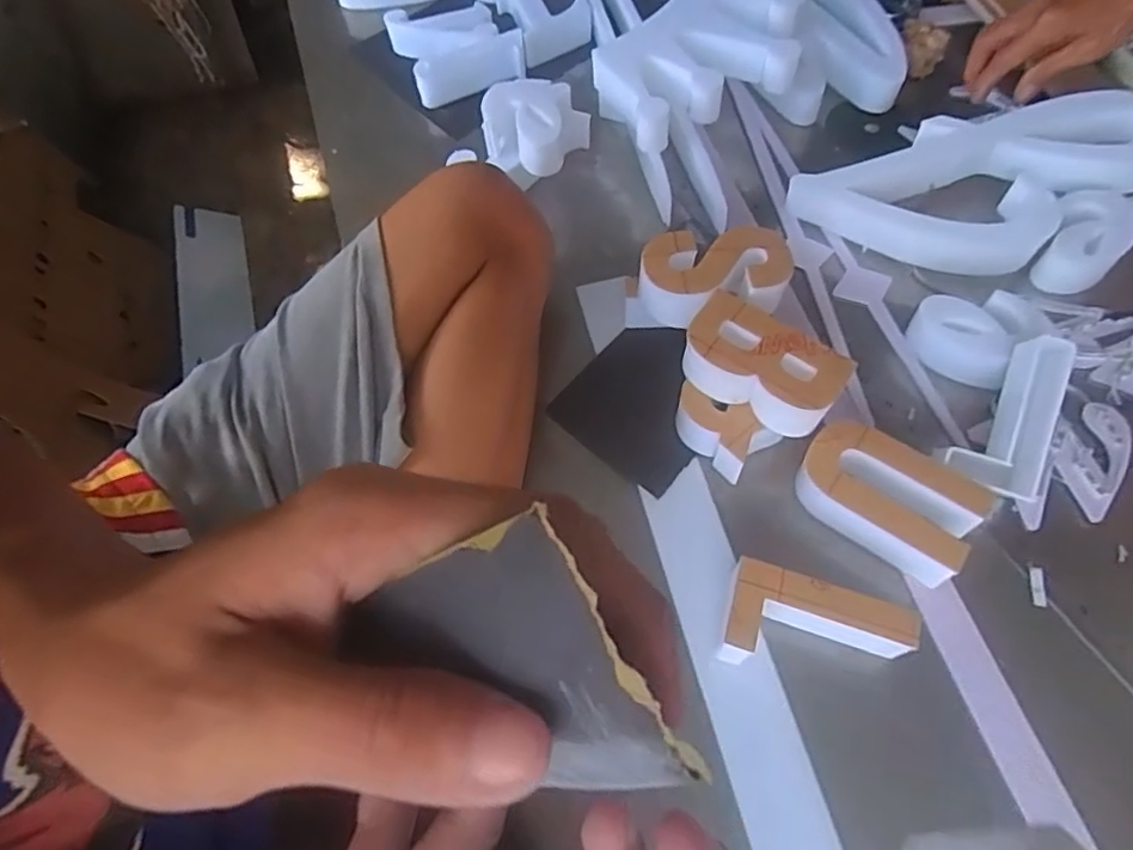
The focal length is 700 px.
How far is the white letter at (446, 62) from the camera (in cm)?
79.8
